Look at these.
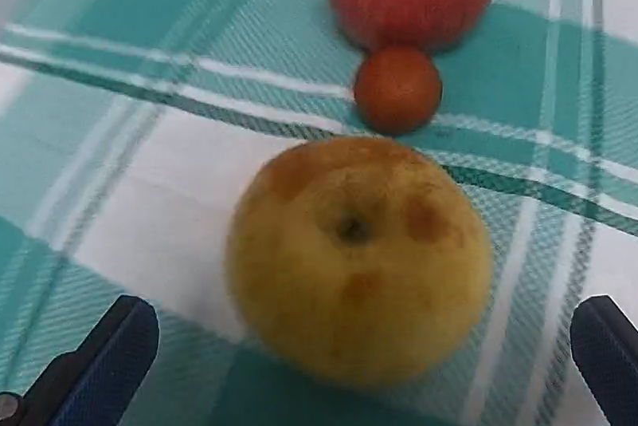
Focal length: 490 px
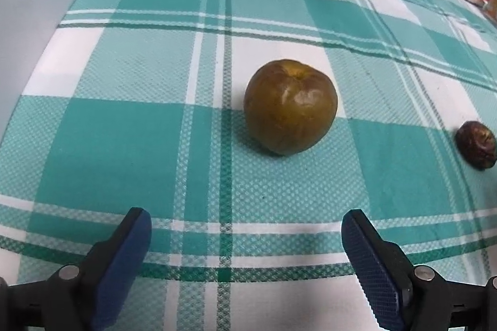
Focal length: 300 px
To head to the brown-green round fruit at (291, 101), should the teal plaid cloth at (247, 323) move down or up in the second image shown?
Up
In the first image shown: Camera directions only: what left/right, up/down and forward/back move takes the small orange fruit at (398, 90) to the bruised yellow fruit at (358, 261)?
13 mm to the left, 44 mm down, 63 mm back
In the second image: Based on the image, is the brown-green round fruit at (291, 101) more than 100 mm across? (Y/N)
N
